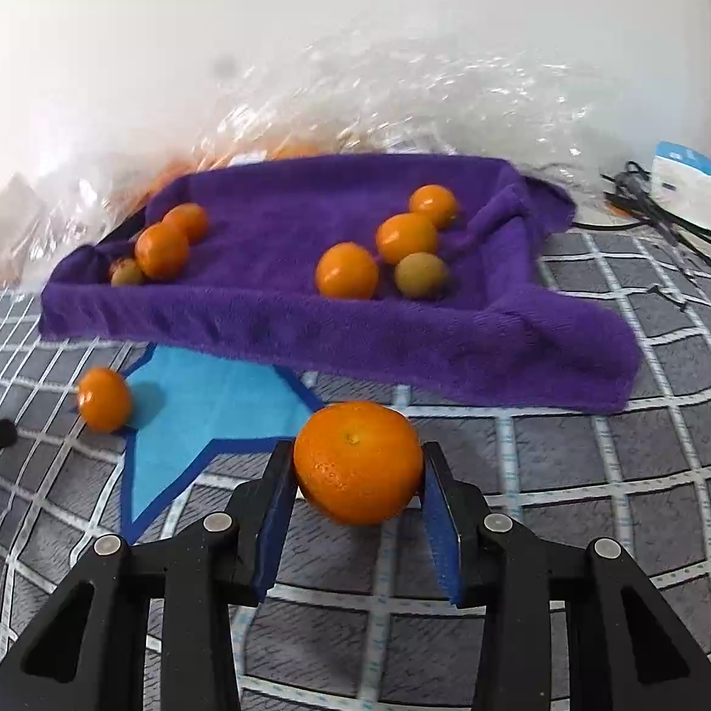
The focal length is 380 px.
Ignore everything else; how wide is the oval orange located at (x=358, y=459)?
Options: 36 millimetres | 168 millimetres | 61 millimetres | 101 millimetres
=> 36 millimetres
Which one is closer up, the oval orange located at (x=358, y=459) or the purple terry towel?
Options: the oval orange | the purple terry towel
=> the oval orange
